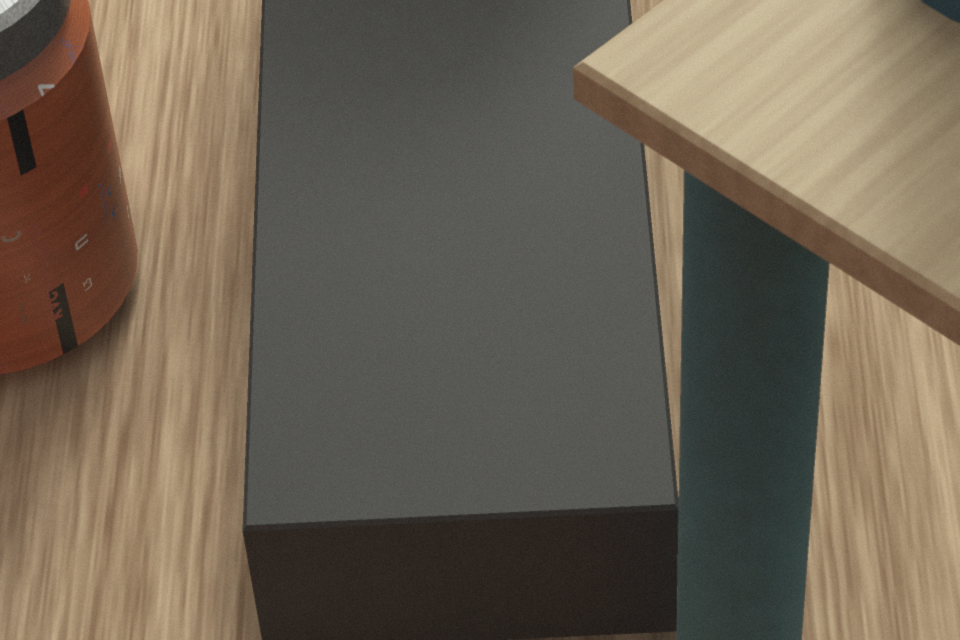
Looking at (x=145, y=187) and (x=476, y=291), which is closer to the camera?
(x=476, y=291)

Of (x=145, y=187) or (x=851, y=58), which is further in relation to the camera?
(x=145, y=187)

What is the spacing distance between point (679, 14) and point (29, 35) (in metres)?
0.18

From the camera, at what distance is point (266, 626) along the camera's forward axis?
1.715 ft

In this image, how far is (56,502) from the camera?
0.56 metres

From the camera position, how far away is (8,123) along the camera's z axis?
20.67 inches

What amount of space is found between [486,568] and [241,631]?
5.4cm

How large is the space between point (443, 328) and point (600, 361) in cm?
3.1

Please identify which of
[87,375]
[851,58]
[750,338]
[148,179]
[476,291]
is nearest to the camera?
[851,58]

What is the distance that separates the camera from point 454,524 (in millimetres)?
501

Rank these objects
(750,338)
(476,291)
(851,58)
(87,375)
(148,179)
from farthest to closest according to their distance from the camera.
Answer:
(148,179) > (87,375) > (476,291) > (750,338) > (851,58)

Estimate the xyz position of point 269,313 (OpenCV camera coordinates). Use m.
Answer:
(-0.041, -0.001, 0.535)

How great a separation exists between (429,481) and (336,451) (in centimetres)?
1.9

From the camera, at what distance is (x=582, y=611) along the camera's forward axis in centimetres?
52.2

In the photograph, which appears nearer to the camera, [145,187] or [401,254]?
[401,254]

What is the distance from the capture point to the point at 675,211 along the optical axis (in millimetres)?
603

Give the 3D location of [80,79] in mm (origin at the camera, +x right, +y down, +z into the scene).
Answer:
(-78, -47, 538)

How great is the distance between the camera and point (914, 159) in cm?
36.2

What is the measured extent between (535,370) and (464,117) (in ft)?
0.23

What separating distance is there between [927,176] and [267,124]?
0.771 feet

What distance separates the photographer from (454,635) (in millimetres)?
527

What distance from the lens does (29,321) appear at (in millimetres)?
563

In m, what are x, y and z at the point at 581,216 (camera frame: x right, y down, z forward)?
(0.020, -0.021, 0.548)
